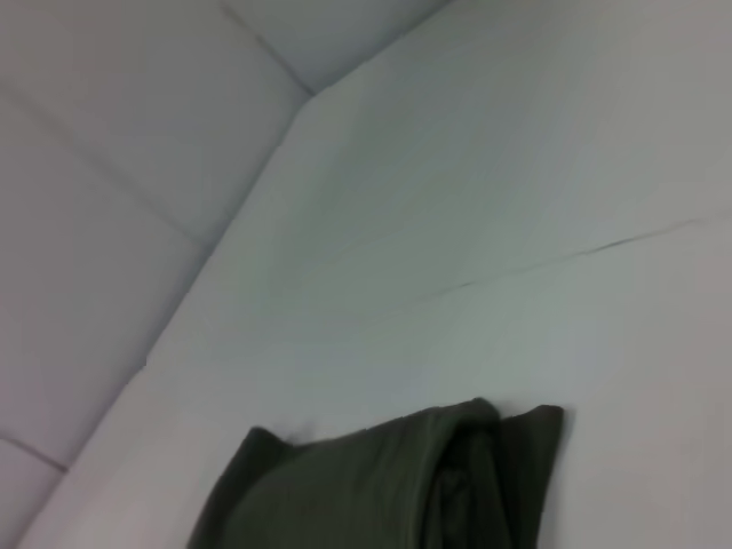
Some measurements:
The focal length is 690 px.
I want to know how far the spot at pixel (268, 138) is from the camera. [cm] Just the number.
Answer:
118.3
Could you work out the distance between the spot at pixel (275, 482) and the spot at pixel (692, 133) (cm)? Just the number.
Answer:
35.4
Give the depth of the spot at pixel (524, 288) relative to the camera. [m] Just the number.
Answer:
0.472
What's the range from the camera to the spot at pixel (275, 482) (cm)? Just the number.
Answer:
45.2
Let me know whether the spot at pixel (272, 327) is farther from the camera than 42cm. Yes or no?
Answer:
Yes.
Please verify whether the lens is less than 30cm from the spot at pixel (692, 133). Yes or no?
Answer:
No.
